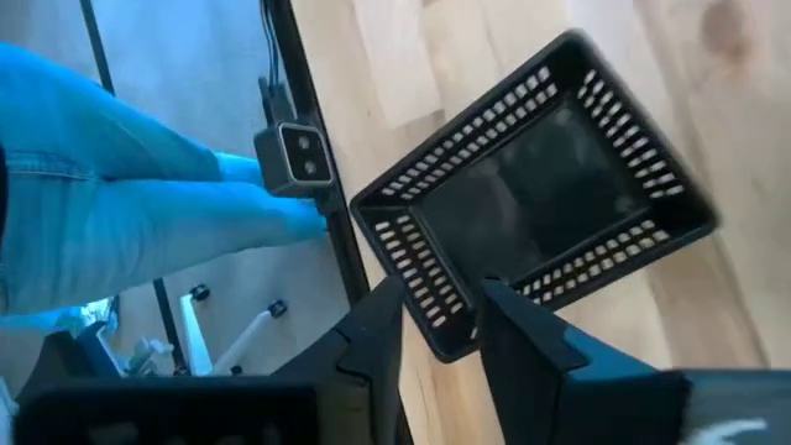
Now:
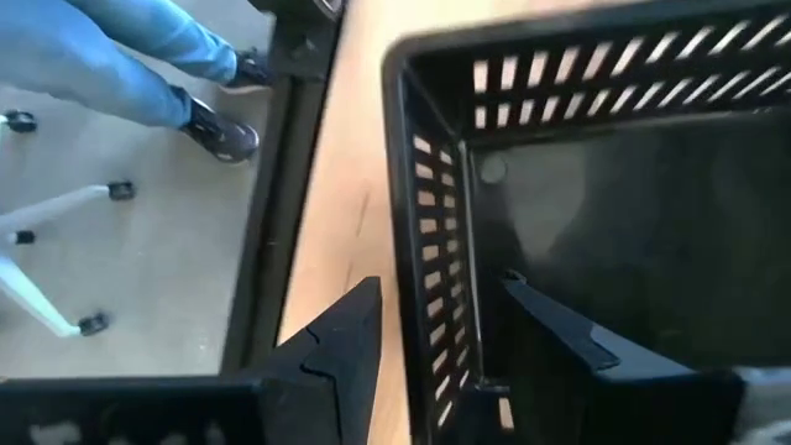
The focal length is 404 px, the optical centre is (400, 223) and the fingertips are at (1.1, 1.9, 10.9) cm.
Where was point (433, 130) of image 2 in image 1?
[386, 216]
